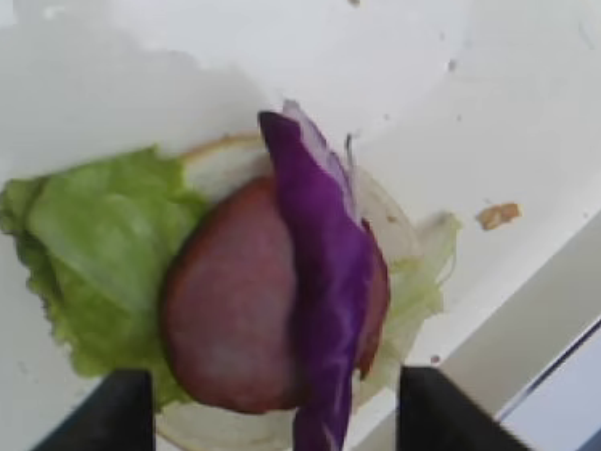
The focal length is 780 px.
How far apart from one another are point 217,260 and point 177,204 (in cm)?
1.7

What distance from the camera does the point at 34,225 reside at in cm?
18.0

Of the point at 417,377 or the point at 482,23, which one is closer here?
the point at 417,377

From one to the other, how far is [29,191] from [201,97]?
0.049 m

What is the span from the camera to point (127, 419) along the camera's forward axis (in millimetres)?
99

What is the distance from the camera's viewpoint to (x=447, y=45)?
214mm

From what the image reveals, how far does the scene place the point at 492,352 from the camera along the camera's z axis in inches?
9.52

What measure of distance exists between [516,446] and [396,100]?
0.448ft

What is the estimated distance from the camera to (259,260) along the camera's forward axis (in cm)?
18.9

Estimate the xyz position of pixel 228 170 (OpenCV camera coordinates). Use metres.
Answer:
(-0.018, -0.013, 0.193)

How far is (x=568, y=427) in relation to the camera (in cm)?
27.5

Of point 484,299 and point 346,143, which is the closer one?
point 346,143

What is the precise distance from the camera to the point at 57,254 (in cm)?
17.8

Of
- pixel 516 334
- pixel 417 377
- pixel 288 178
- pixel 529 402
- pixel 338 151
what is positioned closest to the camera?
pixel 417 377

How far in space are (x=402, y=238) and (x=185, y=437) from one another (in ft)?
0.269

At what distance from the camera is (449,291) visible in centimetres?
24.1

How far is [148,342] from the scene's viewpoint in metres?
0.192

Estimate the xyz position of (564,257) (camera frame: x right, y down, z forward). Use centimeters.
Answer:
(8.1, 1.0, 24.4)

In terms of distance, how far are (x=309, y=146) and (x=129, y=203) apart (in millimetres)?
44

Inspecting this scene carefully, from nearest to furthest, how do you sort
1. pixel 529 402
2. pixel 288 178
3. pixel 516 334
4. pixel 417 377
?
pixel 417 377, pixel 288 178, pixel 516 334, pixel 529 402

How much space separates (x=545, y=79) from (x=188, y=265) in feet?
0.379

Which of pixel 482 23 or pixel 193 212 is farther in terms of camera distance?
pixel 482 23

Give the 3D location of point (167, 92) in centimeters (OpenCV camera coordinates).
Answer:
(-3.3, -3.3, 19.7)
